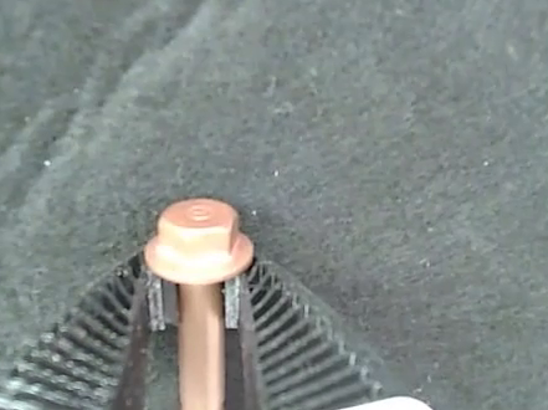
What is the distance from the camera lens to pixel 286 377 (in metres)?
0.09

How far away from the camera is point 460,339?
5.33 inches

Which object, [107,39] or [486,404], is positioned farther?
[486,404]

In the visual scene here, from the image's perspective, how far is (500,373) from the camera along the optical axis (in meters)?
0.14

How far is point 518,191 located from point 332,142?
4.1 cm

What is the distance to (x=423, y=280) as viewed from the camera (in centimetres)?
12.9

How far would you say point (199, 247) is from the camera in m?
0.11

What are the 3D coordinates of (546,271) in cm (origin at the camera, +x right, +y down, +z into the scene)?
(6.0, 1.5, 13.0)

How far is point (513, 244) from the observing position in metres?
0.13

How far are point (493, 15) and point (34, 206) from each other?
9.9cm

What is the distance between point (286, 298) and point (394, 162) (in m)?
0.04

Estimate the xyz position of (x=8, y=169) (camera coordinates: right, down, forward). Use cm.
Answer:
(-5.4, -0.7, 11.2)

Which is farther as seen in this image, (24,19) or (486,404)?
(486,404)

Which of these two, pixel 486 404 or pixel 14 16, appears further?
pixel 486 404

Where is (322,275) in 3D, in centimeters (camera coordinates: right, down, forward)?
(1.1, 1.6, 12.8)

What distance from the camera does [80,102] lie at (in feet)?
0.35

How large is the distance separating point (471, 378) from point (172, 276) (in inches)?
3.11

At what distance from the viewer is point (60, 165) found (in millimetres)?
113

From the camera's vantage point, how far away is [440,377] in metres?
0.14
